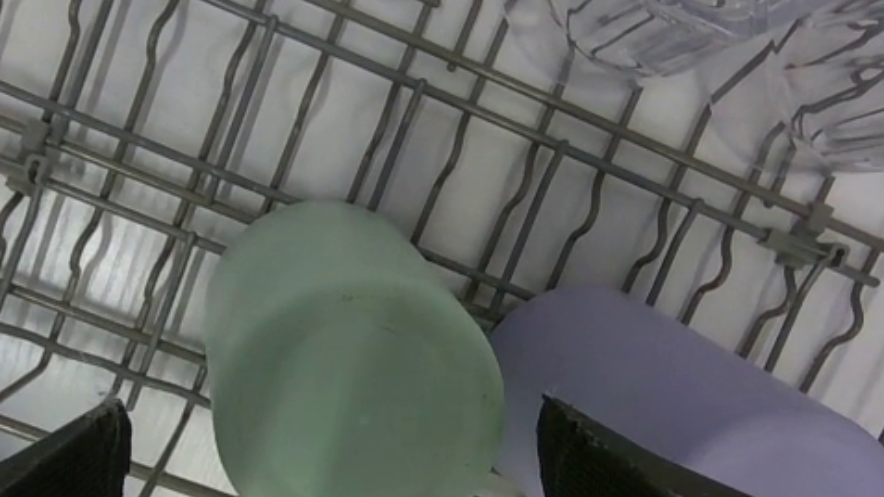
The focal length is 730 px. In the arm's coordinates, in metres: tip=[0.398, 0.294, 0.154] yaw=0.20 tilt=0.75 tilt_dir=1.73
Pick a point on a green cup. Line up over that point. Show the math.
Green cup: pixel (356, 388)
Going straight down, the gripper lands at: (330, 418)
Offset right in the image ~ 0.004 m
Offset up in the image ~ 0.006 m
Image right, in the arm's axes = (cos(yaw), sin(yaw)) = (cos(0.20), sin(0.20)) = (0.980, 0.199)
Image up, in the arm's axes = (-sin(yaw), cos(yaw)) = (-0.199, 0.980)
Move = offset right * image right + offset up * image up = 0.004 * (0.980, 0.199) + 0.006 * (-0.199, 0.980) = (0.003, 0.007) m
Goal = tip + move = (0.398, 0.294) + (0.003, 0.007) = (0.401, 0.301) m
Distance to move = sqrt(0.003**2 + 0.007**2) = 0.008 m
Already lined up (within 0.02 m)? 0.008 < 0.02, so yes
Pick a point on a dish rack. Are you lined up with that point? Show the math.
Dish rack: pixel (160, 195)
Going straight down, the gripper lands at: (330, 418)
Offset right in the image ~ -0.060 m
Offset up in the image ~ 0.052 m
Image right, in the arm's axes = (cos(yaw), sin(yaw)) = (cos(0.20), sin(0.20)) = (0.980, 0.199)
Image up, in the arm's axes = (-sin(yaw), cos(yaw)) = (-0.199, 0.980)
Move = offset right * image right + offset up * image up = -0.060 * (0.980, 0.199) + 0.052 * (-0.199, 0.980) = (-0.069, 0.039) m
Goal = tip + move = (0.398, 0.294) + (-0.069, 0.039) = (0.329, 0.333) m
Distance to move = sqrt((-0.069)**2 + 0.039**2) = 0.079 m
Lined up (within 0.02 m)? 0.079 >= 0.02, so no
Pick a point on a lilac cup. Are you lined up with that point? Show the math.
Lilac cup: pixel (588, 347)
Going straight down, the gripper lands at: (330, 418)
Offset right in the image ~ 0.080 m
Offset up in the image ~ 0.002 m
Image right, in the arm's axes = (cos(yaw), sin(yaw)) = (cos(0.20), sin(0.20)) = (0.980, 0.199)
Image up, in the arm's axes = (-sin(yaw), cos(yaw)) = (-0.199, 0.980)
Move = offset right * image right + offset up * image up = 0.080 * (0.980, 0.199) + 0.002 * (-0.199, 0.980) = (0.078, 0.018) m
Goal = tip + move = (0.398, 0.294) + (0.078, 0.018) = (0.476, 0.312) m
Distance to move = sqrt(0.078**2 + 0.018**2) = 0.080 m
Lined up (within 0.02 m)? 0.080 >= 0.02, so no
